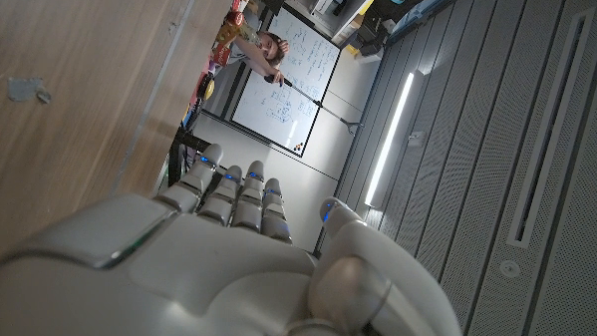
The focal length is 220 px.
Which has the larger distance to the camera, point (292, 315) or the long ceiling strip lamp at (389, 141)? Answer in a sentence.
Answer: It's the long ceiling strip lamp at (389, 141).
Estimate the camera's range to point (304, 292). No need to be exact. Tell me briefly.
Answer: 62 mm, roughly.
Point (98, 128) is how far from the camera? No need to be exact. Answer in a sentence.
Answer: It's 237 mm away.
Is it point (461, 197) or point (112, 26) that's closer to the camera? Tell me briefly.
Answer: Closer: point (112, 26)
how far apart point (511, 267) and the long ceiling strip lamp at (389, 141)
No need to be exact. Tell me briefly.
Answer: Best guess: 1205 mm.
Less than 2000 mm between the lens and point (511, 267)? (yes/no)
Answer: Yes.
